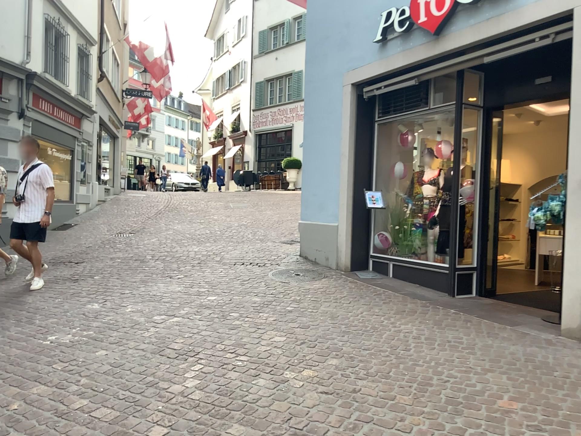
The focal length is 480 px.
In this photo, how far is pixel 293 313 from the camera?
15.2 ft

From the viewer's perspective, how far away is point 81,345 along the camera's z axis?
12.8 feet

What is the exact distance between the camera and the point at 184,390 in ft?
9.85

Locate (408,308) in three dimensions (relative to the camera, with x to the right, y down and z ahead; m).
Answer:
(1.23, 0.91, 4.86)

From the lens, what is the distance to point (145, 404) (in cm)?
285

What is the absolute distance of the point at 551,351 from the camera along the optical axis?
11.6 feet

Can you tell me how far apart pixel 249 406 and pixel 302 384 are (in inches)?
16.4

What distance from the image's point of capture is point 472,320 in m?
4.45

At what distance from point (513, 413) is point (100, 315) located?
147 inches

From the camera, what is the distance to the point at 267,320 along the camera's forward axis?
4.44m

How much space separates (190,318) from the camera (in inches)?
179

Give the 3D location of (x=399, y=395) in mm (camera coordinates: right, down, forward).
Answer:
(671, 1044, 2850)

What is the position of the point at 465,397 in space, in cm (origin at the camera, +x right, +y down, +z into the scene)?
(104, 104, 280)

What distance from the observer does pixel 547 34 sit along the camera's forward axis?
4145mm
